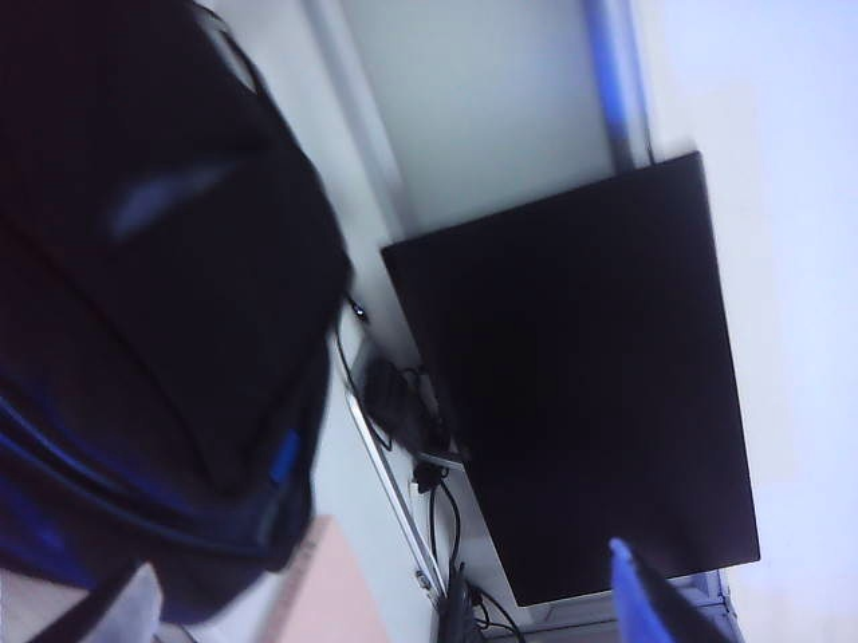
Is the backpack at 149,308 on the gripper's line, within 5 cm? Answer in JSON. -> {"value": false}
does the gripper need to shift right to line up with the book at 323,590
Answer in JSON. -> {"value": false}
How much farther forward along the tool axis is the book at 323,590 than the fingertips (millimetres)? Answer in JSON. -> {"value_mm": 243}
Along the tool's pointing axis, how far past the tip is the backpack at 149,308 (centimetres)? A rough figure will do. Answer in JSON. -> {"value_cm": 18}
